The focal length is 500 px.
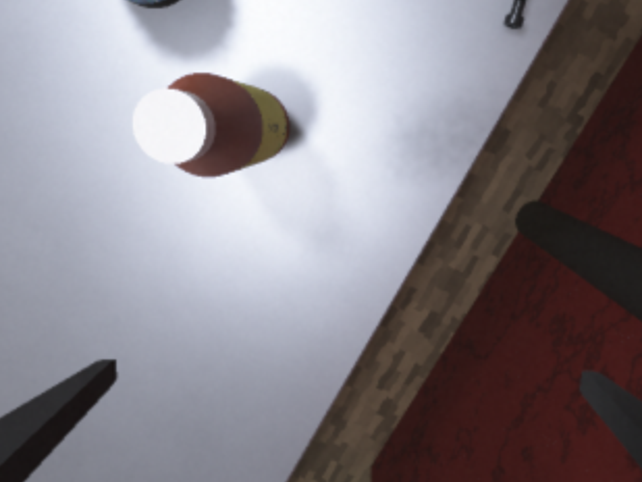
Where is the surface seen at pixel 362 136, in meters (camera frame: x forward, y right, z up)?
(0.347, 0.031, 0.074)

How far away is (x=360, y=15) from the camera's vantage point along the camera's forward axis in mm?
329

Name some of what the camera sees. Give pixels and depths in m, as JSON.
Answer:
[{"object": "bottle", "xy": [229, 125], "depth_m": 0.233}, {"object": "bolt", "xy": [518, 5], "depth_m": 0.308}]

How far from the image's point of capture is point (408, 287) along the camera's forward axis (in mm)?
1125

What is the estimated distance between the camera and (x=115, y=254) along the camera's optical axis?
0.387 metres

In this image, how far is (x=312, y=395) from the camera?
1.306ft

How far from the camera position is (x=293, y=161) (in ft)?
1.170

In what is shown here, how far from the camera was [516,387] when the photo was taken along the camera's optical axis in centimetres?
76.7

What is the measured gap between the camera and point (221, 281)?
15.09 inches

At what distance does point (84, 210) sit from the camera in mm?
381
